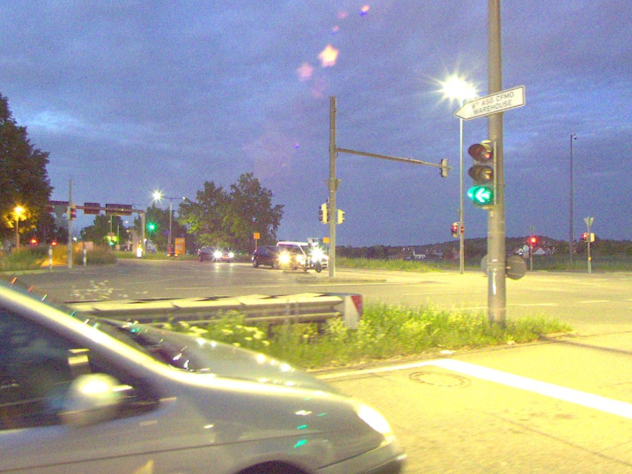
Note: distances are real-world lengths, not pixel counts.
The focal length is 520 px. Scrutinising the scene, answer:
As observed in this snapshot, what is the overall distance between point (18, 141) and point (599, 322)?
3894 centimetres

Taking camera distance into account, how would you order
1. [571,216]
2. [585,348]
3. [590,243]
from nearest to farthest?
1. [585,348]
2. [590,243]
3. [571,216]

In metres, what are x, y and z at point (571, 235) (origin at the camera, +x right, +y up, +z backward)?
(24.06, 0.12, -53.09)

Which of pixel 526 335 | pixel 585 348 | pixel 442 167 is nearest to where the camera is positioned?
pixel 585 348

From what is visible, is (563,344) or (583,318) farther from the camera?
(583,318)

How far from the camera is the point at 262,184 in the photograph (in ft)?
233

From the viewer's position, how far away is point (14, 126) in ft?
124

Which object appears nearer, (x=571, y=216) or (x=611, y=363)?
(x=611, y=363)

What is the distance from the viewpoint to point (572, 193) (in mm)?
53306

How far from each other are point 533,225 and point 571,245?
509cm

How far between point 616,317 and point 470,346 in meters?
6.55

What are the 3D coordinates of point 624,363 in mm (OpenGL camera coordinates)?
(4147, -1657, -7623)

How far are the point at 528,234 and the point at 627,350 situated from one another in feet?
173

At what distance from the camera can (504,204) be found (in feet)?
33.2

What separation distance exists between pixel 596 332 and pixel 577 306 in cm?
565

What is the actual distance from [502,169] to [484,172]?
0.45 m

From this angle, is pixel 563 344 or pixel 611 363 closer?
pixel 611 363

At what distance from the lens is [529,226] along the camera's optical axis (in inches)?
2014

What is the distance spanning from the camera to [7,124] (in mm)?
38739

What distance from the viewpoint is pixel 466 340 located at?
8.56 m

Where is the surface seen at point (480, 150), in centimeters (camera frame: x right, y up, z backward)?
(291, 149, -981)

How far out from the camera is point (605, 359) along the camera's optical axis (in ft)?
25.9

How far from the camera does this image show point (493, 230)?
32.7 ft
